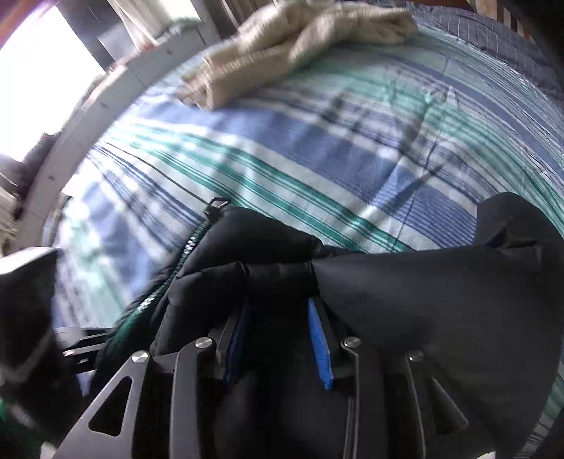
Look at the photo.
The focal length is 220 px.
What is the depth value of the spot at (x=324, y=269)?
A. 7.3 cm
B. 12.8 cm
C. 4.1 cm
B

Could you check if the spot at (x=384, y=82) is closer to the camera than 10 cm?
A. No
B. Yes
A

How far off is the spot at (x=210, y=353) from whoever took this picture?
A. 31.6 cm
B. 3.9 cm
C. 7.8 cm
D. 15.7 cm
C

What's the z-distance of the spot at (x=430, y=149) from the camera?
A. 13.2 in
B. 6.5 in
B

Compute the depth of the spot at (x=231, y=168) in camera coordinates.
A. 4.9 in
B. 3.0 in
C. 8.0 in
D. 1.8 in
C

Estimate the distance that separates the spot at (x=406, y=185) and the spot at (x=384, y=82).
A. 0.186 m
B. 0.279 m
A

